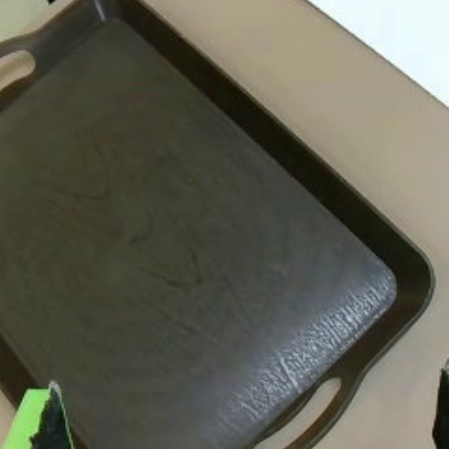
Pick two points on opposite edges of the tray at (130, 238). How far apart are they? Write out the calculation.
Actual span ≈ 29.1 cm
Edges: (9, 396), (271, 116)
Span in the image = sqrt((271 - 9)^2 + (396 - 116)^2) = 383 px
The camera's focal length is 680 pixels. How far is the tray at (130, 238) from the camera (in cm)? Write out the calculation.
Depth = focal length * actual span / span in the image = 680 * 29.1 / 383 = 51.7 cm
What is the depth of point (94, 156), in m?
0.550
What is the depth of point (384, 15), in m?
0.563
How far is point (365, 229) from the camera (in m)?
0.491
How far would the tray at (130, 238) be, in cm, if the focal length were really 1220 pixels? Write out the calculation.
Depth = focal length * actual span / span in the image = 1220 * 29.1 / 383 = 92.7 cm
